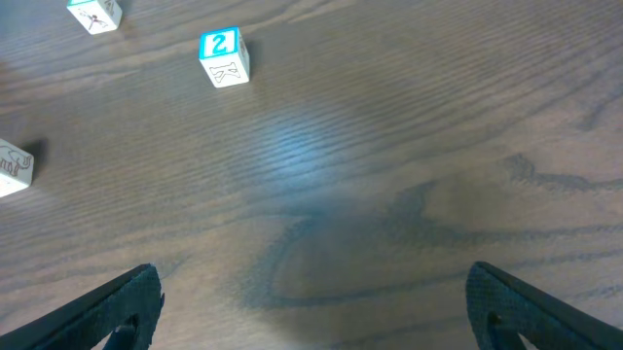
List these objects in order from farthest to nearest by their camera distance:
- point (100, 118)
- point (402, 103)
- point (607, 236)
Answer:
1. point (100, 118)
2. point (402, 103)
3. point (607, 236)

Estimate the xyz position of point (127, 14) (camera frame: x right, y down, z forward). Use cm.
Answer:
(-18.5, -16.3, 31.8)

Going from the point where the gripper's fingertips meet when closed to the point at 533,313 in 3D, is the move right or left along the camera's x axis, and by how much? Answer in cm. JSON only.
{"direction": "right", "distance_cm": 4.7}

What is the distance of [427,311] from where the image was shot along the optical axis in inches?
6.43

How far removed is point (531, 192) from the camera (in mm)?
182

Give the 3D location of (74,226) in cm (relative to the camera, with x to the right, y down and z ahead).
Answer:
(-16.1, 3.6, 21.5)

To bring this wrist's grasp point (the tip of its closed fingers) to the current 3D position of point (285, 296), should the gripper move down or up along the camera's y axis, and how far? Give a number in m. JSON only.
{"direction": "down", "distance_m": 0.034}

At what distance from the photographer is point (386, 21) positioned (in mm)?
260

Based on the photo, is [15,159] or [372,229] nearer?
[372,229]

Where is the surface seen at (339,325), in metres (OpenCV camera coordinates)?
(0.016, 0.080, 0.167)

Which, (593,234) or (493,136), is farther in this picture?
(493,136)

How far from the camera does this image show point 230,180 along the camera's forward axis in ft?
0.70

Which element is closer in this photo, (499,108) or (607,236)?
(607,236)

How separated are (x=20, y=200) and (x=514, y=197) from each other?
1.101 feet

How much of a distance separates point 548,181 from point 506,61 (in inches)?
3.74

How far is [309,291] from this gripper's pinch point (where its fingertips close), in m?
0.09

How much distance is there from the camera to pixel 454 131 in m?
0.21

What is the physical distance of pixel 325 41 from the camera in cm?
25.9

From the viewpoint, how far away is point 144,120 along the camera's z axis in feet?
0.82

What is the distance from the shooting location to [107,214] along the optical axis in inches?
8.49

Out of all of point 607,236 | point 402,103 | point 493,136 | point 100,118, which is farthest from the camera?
point 100,118

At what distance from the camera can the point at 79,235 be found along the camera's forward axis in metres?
0.21

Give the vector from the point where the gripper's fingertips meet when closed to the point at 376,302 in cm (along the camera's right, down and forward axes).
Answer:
(3.6, 3.5, 7.4)

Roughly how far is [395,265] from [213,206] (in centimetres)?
11.9

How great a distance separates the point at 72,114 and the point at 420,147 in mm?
280

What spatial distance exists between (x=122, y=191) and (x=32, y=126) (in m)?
0.12

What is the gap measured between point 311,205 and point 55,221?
0.18 metres
